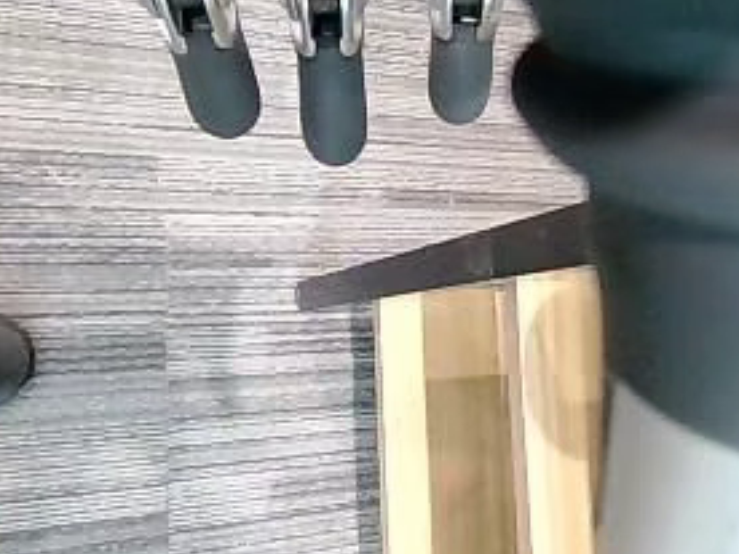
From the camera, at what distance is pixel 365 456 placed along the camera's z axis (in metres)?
0.591

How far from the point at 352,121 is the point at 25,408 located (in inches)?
16.31

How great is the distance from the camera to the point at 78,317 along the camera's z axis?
0.526 m

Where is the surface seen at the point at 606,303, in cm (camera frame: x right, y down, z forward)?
(2.0, 0.2, 6.7)

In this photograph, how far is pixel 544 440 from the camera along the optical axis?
32.9 centimetres

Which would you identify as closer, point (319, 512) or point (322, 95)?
point (322, 95)

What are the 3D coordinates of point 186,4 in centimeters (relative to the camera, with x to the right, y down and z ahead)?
(-3.3, -5.0, 14.6)

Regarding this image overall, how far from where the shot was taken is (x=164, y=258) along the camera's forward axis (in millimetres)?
549

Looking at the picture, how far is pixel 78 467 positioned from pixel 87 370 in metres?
0.060

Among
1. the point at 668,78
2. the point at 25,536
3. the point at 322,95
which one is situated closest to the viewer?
the point at 668,78

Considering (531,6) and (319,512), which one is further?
(319,512)

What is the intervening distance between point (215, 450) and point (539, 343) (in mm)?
288

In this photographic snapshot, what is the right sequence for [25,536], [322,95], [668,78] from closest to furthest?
[668,78] → [322,95] → [25,536]

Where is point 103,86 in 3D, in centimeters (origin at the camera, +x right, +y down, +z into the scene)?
(-17.9, -12.9, 54.3)

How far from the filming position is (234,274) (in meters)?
0.566

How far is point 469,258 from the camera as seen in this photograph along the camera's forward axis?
352mm

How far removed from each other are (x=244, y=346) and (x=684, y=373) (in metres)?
0.517

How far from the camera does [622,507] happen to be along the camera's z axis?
0.238 feet

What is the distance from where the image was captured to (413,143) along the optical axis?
625 mm

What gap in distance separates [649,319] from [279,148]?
1.770 feet

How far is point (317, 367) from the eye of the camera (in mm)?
583

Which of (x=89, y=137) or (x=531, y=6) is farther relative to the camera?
(x=89, y=137)

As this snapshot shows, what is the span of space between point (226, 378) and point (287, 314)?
0.062 meters
